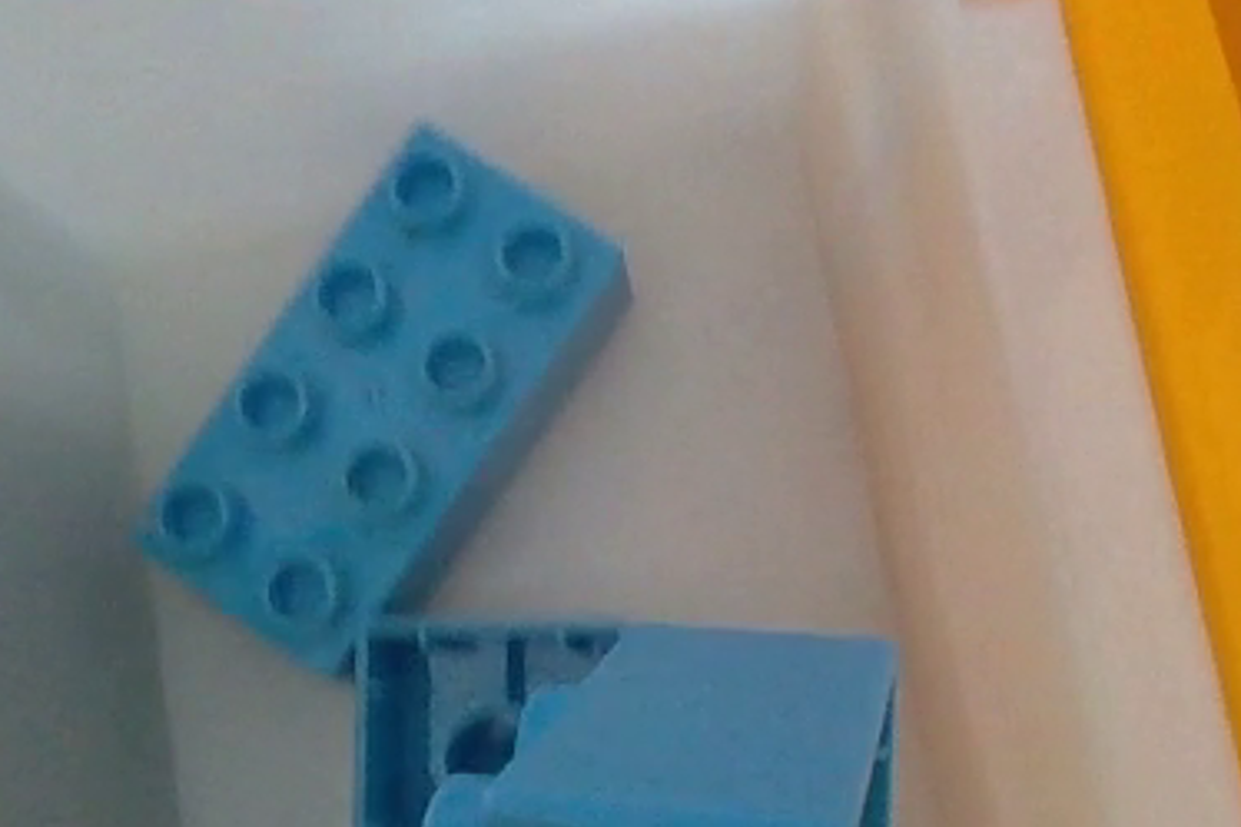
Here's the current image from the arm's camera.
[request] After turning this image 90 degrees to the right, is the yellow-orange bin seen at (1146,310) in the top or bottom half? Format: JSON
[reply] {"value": "bottom"}
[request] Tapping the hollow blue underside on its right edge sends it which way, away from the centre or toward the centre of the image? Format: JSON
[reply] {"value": "away from the centre"}
